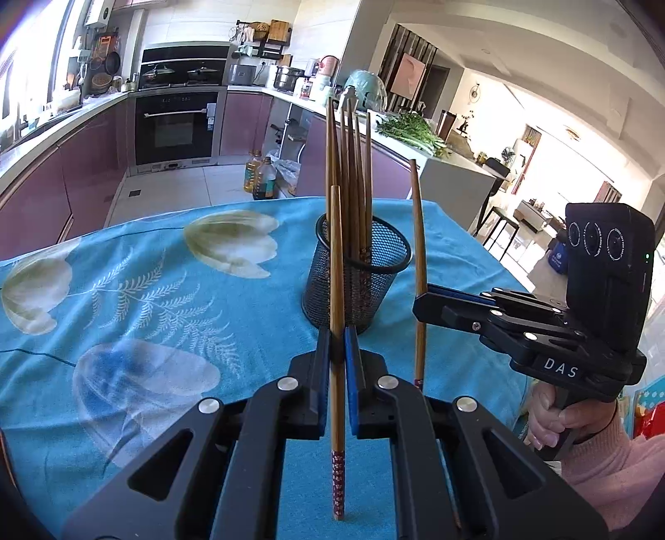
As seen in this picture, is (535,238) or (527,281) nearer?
(527,281)

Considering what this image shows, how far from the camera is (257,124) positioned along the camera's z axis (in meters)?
1.982

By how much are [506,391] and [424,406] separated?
0.905ft

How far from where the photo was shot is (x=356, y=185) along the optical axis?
0.753 ft

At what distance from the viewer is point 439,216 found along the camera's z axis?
1.786 feet

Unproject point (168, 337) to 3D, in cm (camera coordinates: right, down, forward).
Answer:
(-15.1, 6.3, 19.1)

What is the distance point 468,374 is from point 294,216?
0.318m

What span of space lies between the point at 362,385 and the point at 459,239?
49.7 centimetres

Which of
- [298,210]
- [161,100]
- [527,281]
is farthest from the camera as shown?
[527,281]

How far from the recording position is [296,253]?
326 millimetres

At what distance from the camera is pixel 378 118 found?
0.929 m

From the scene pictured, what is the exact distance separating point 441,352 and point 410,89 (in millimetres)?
3918

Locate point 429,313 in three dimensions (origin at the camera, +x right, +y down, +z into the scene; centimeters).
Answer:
(5.5, 2.6, 14.0)

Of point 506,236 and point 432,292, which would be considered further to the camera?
point 506,236

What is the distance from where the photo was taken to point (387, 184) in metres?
0.876

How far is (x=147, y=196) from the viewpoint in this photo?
147.6 centimetres

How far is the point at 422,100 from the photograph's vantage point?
3.234 metres

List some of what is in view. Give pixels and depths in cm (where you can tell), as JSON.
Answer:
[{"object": "black mesh cup", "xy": [358, 270]}, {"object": "teal flowered tablecloth", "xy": [166, 291], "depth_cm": 22.4}]
